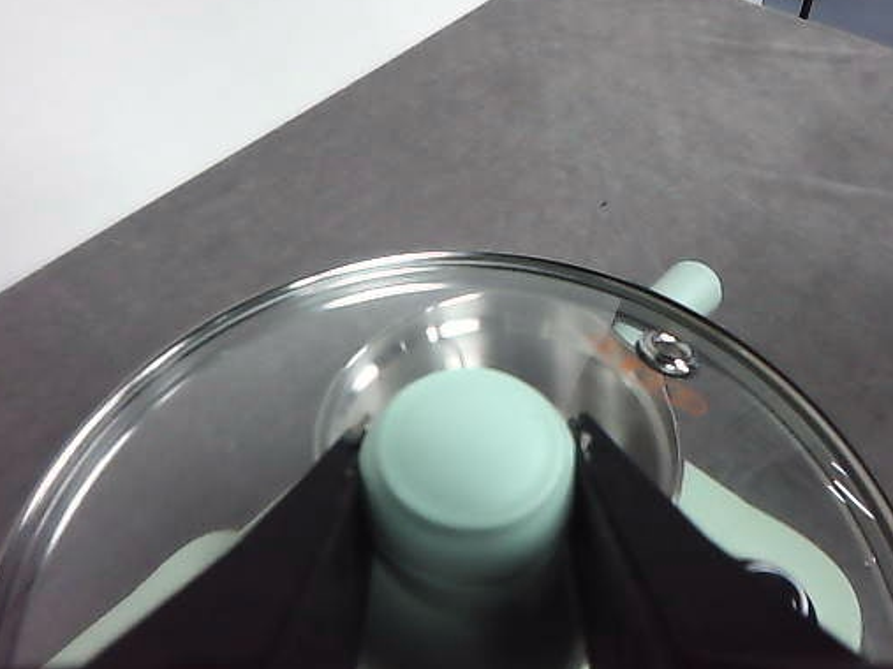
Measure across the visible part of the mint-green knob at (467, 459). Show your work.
Actual span: about 3.0 cm
Edges: (467, 368), (467, 585)
Span in the image = 585 - 368 = 217 px
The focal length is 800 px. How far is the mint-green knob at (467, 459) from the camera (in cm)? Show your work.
Distance from the camera = focal length * actual span / span in the image = 800 * 3.0 / 217 = 11.1 cm
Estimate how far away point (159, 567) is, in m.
0.157
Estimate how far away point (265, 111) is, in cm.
71.2
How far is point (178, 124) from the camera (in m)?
0.647
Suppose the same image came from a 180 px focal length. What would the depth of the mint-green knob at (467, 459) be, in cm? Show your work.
Distance from the camera = focal length * actual span / span in the image = 180 * 3.0 / 217 = 2.5 cm
